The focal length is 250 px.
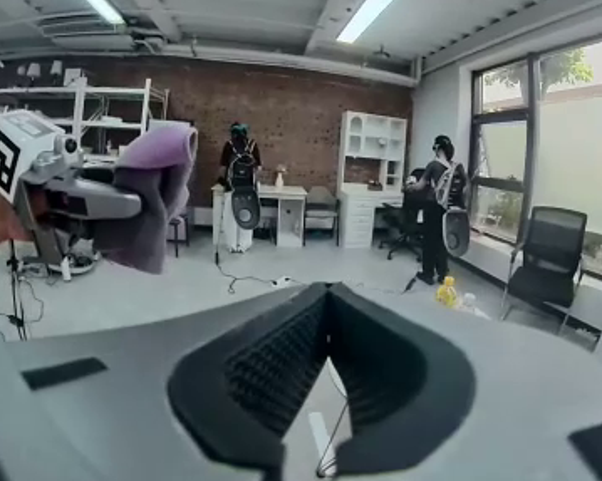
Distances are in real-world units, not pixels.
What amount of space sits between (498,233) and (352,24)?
9.732 feet

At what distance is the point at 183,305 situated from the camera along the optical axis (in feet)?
6.882

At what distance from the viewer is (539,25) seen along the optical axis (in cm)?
116.6

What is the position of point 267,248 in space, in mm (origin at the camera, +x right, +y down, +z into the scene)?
(-437, 115, 3378)

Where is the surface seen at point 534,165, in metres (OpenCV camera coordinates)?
(2.491, -0.635, 1.965)

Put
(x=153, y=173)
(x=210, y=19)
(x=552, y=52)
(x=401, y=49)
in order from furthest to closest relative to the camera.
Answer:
(x=401, y=49), (x=210, y=19), (x=552, y=52), (x=153, y=173)

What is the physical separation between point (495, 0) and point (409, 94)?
224.1cm

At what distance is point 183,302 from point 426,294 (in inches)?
86.61

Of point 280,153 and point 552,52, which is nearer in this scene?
point 552,52

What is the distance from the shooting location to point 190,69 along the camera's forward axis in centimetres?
293.7

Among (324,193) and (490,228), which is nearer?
(490,228)

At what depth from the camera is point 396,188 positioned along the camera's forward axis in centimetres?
375.7

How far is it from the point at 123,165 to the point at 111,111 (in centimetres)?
419.0

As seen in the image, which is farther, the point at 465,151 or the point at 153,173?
the point at 465,151

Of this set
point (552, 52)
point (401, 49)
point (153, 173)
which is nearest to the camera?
point (153, 173)

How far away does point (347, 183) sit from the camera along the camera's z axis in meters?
3.744

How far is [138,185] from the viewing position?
23.0 centimetres

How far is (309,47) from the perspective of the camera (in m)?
2.698

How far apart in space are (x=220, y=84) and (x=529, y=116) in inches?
158.43

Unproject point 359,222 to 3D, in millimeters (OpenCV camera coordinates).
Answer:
(789, -231, 3370)

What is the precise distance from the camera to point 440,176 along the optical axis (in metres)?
2.176

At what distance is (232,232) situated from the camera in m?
3.177

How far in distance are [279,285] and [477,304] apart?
1.878 meters
